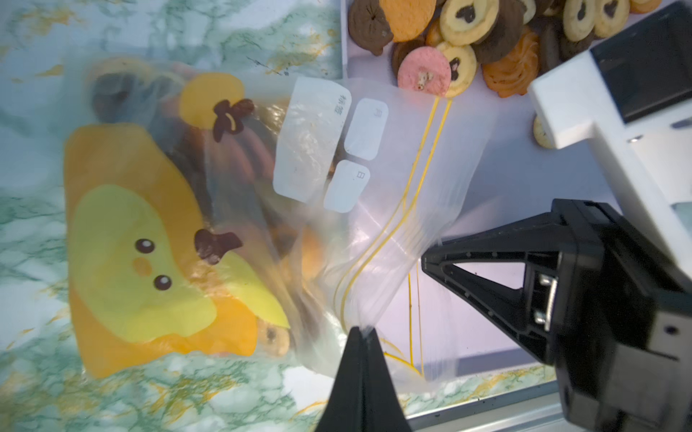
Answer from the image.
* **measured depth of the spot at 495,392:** 224 mm.
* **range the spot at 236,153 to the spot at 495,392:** 285 mm.
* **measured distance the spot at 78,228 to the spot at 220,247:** 63 mm.
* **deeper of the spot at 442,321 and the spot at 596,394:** The spot at 442,321.
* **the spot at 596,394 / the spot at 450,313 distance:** 107 mm.
